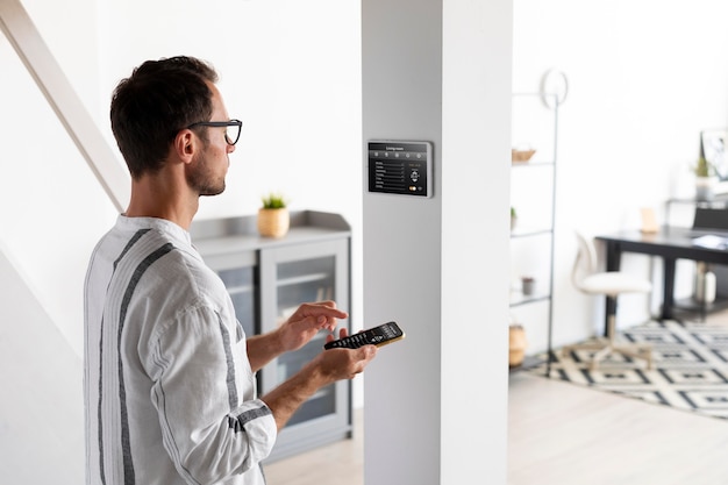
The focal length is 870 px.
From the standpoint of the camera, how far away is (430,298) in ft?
7.59

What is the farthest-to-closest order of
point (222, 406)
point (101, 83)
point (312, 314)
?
point (101, 83) → point (312, 314) → point (222, 406)

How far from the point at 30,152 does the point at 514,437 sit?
2.67 m

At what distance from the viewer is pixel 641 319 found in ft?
22.4

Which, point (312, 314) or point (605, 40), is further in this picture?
point (605, 40)

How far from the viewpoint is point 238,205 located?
4223mm

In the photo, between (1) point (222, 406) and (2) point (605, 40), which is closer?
(1) point (222, 406)

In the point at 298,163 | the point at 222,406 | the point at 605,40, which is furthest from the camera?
the point at 605,40

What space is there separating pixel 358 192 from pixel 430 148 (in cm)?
256

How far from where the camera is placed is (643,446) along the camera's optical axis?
170 inches

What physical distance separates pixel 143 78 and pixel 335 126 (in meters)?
3.14

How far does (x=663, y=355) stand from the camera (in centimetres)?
587

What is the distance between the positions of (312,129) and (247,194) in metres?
0.54

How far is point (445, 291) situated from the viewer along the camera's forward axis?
2299 millimetres

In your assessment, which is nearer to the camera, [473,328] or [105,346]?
[105,346]

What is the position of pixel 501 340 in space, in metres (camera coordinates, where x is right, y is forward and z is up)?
(0.39, 2.50, -0.28)

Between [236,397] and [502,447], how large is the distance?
1255mm

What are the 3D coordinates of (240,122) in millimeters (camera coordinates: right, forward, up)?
(-233, 1643, 225)

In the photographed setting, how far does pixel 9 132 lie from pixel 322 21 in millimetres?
1815

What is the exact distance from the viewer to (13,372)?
2.44 metres

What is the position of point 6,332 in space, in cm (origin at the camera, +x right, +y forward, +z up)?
(-99, 242, -25)

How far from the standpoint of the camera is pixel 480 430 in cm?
246

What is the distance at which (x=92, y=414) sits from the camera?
161cm
